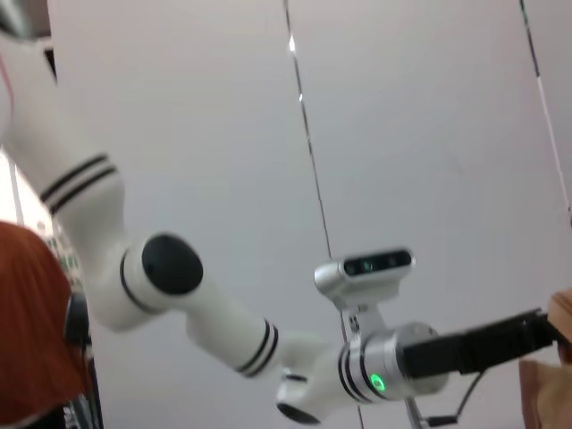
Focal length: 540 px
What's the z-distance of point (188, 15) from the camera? 90 centimetres
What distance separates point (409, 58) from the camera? 92 centimetres
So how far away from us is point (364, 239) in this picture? 88 centimetres
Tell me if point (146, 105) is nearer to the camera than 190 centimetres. yes
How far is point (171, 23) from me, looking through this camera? 90 centimetres
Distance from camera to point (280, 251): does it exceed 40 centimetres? yes
